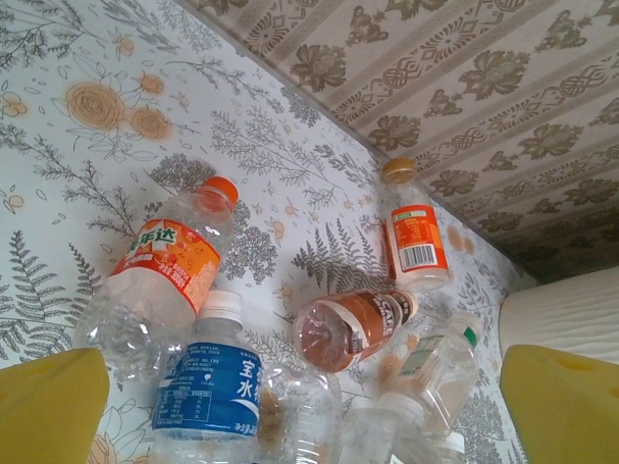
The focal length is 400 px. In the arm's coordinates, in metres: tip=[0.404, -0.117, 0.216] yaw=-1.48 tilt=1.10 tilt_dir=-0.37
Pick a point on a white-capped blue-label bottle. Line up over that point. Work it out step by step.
White-capped blue-label bottle: pixel (209, 393)
Where the gripper would land: (78, 399)
Error right in the image: about 0.052 m
Error up in the image: about 0.002 m
Image right, in the arm's axes = (cos(yaw), sin(yaw)) = (cos(-1.48), sin(-1.48)) = (0.091, -0.996)
Image up, in the arm's axes = (-sin(yaw), cos(yaw)) = (0.996, 0.091)
Move = error right * image right + error up * image up = 0.052 * (0.091, -0.996) + 0.002 * (0.996, 0.091) = (0.007, -0.052) m
Goal = tip + move = (0.404, -0.117) + (0.007, -0.052) = (0.411, -0.169) m
Distance to move = sqrt(0.007^2 + (-0.052)^2) = 0.052 m
Lined up before the move (within 0.02 m)? 0.052 >= 0.02, so no
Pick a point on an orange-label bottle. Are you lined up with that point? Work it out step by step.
Orange-label bottle: pixel (165, 270)
Where the gripper would land: (78, 399)
Error right in the image: about 0.017 m
Error up in the image: about 0.066 m
Image right, in the arm's axes = (cos(yaw), sin(yaw)) = (cos(-1.48), sin(-1.48)) = (0.091, -0.996)
Image up, in the arm's axes = (-sin(yaw), cos(yaw)) = (0.996, 0.091)
Move = error right * image right + error up * image up = 0.017 * (0.091, -0.996) + 0.066 * (0.996, 0.091) = (0.067, -0.011) m
Goal = tip + move = (0.404, -0.117) + (0.067, -0.011) = (0.471, -0.128) m
Distance to move = sqrt(0.067^2 + (-0.011)^2) = 0.068 m
Lined up (within 0.02 m)? 0.068 >= 0.02, so no
